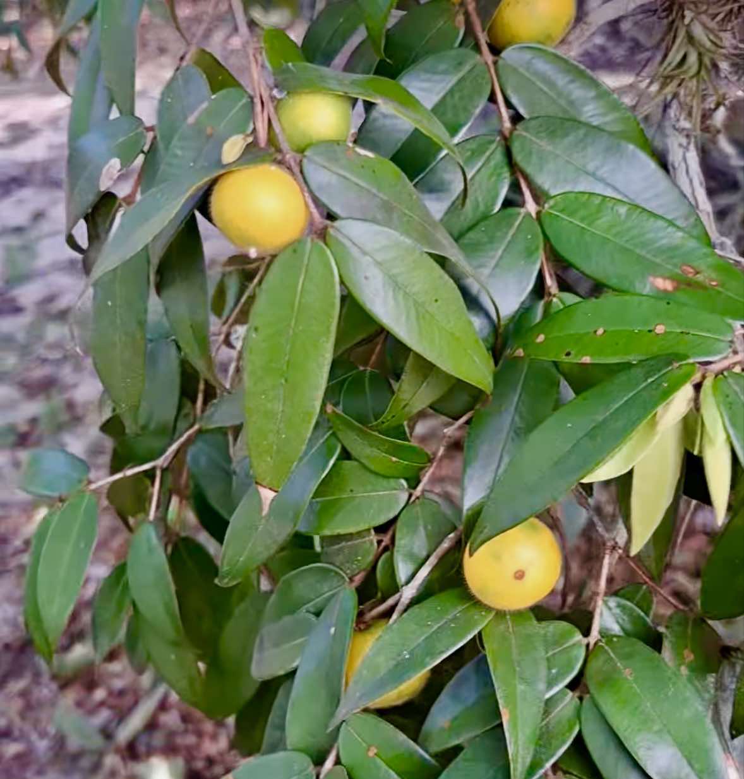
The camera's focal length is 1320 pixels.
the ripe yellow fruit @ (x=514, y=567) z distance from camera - 410 millimeters
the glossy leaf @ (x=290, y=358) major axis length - 71 millimeters
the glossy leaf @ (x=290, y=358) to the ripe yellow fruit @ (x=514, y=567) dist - 100 millimeters
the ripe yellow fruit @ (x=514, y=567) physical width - 31 millimeters
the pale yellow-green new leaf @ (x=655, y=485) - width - 13 millimeters
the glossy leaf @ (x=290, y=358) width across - 24 millimeters
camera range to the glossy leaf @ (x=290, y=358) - 374 millimeters
